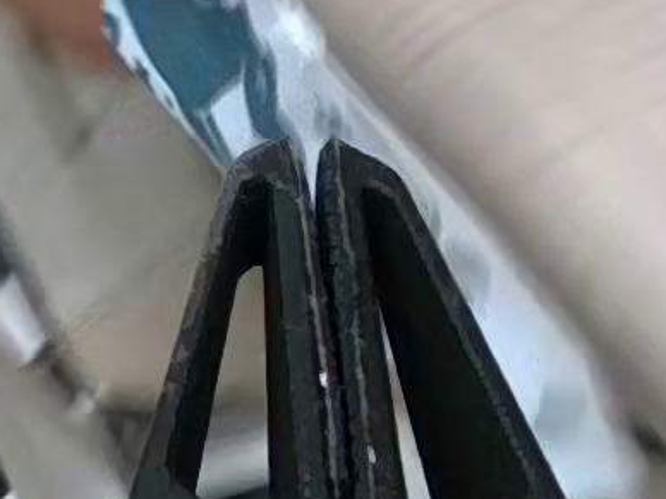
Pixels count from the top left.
front-most of the spot at (98, 456), the spot at (630, 261) = spot at (630, 261)
front-most of the spot at (659, 184), the spot at (387, 18) = spot at (659, 184)
the spot at (577, 112) z-depth (inches) = 16.9
